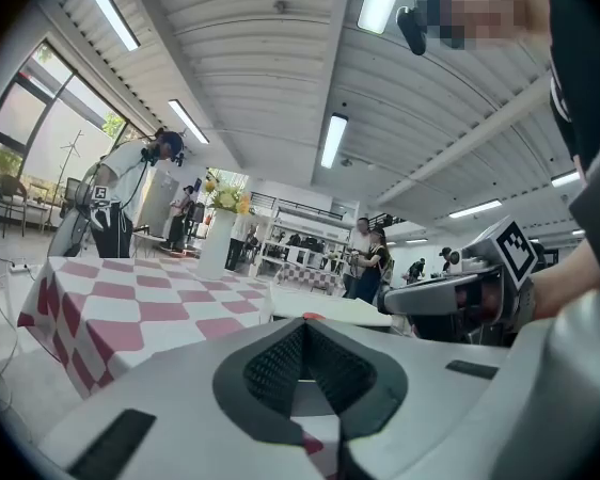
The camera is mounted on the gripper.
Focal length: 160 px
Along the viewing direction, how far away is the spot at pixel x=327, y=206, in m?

4.653 meters

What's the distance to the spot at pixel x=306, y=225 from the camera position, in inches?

160.0 inches

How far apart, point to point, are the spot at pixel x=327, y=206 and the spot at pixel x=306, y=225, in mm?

1070 millimeters

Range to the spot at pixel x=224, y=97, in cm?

192.9 centimeters

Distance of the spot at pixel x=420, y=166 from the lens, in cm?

230.7 centimeters

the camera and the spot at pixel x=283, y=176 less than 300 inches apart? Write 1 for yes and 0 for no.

1

